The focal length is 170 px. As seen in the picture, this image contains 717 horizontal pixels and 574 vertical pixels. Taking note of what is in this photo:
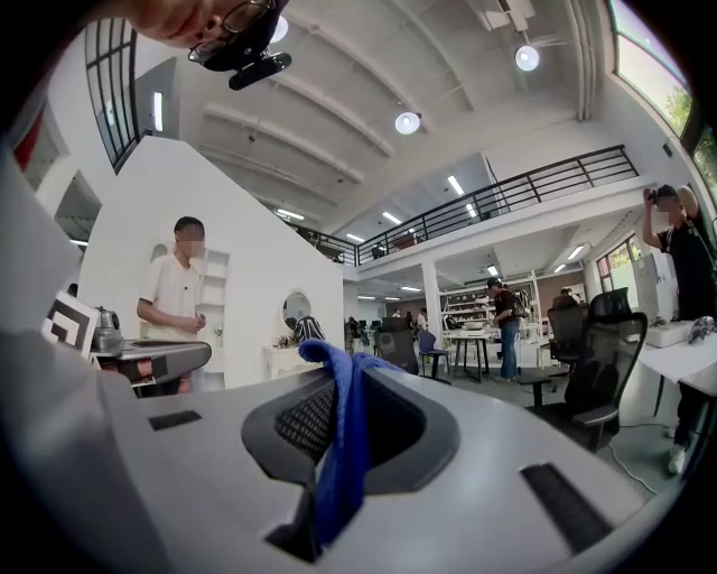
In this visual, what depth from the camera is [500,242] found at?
276.3 centimetres

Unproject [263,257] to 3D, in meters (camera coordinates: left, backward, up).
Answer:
(1.397, -2.245, 0.386)

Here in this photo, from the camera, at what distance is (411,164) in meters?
4.475

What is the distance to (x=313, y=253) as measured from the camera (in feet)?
9.614

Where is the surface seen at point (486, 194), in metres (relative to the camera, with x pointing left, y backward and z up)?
(-3.033, -3.202, 2.139)

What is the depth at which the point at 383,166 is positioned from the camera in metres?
5.187

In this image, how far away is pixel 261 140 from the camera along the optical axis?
12.597 feet

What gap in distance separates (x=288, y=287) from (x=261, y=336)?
2.701ft

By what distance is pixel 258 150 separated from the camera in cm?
416.2

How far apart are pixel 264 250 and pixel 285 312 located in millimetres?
962

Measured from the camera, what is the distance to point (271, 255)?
2.349 m

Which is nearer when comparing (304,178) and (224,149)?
(224,149)

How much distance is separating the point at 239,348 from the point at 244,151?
608.6 cm

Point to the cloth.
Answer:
[340, 460]

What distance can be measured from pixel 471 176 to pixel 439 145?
1568 mm

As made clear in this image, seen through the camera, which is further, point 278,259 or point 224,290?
point 278,259

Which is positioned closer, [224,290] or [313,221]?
[224,290]

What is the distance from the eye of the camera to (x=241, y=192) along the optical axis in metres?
2.092
